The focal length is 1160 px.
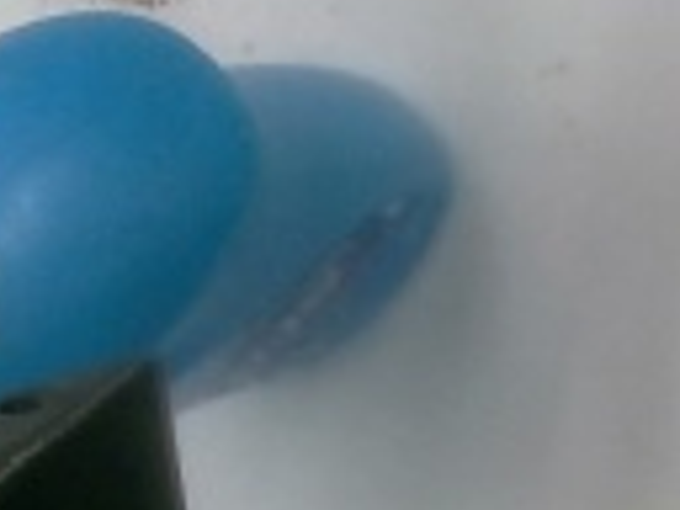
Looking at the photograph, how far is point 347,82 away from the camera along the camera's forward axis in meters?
0.314

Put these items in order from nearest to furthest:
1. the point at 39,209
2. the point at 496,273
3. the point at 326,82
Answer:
the point at 39,209 → the point at 326,82 → the point at 496,273

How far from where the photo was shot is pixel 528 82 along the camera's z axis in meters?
0.315

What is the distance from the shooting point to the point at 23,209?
6.77 inches

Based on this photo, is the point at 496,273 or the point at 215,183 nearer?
the point at 215,183

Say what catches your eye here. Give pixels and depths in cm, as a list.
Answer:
- bottle [92, 215]: 17.5 cm

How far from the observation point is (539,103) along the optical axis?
314 mm

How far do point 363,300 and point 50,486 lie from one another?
0.819ft

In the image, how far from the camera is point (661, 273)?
1.008 ft

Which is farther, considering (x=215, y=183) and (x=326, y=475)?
(x=326, y=475)

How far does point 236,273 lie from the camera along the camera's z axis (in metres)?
0.195

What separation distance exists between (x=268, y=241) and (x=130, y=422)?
114 mm

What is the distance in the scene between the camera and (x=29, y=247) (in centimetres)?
17.1

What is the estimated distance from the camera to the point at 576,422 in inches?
12.46

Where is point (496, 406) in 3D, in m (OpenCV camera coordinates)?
(0.044, 0.043, 0.323)

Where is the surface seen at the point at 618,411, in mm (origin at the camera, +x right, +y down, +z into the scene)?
(77, 43, 313)

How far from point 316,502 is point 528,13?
5.92 inches

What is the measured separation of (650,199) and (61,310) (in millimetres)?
182
